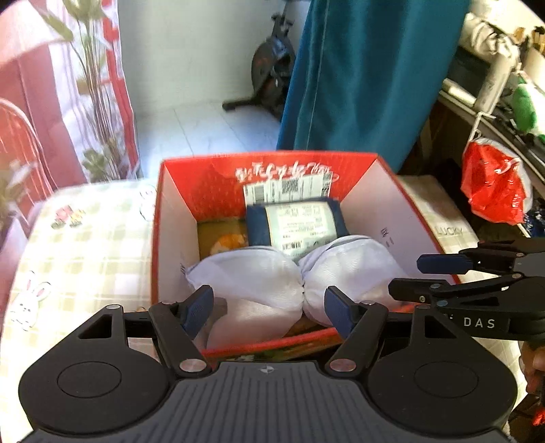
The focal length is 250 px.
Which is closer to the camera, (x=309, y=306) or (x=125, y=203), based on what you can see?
(x=309, y=306)

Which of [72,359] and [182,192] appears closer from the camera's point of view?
[72,359]

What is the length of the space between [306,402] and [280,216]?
283 millimetres

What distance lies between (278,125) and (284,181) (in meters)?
1.426

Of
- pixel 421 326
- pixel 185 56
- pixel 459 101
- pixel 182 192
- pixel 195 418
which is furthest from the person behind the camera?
pixel 185 56

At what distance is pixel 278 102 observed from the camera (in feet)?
5.078

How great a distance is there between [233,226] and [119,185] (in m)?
0.258

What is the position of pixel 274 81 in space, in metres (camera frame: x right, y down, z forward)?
(0.038, -0.931, 1.407)

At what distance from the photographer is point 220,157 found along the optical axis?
296 mm

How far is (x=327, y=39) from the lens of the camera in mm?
308

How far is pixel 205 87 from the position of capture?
1.690m

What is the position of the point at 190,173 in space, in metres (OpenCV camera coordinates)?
(-0.097, -0.070, 0.303)

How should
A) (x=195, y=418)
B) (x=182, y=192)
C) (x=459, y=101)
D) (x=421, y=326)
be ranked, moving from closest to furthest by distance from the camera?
(x=195, y=418) < (x=421, y=326) < (x=182, y=192) < (x=459, y=101)

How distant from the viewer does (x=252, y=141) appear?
1.483 m

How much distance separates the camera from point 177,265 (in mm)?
248

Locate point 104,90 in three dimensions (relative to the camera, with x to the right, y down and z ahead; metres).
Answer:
(-0.494, -0.421, 0.563)

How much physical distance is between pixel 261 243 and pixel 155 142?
141.3 cm

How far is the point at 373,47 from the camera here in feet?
1.018

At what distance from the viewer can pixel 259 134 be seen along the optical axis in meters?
1.536

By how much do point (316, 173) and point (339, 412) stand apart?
1.089ft

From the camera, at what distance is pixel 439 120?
0.641 meters

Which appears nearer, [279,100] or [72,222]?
[72,222]

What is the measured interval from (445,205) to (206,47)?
1776 mm
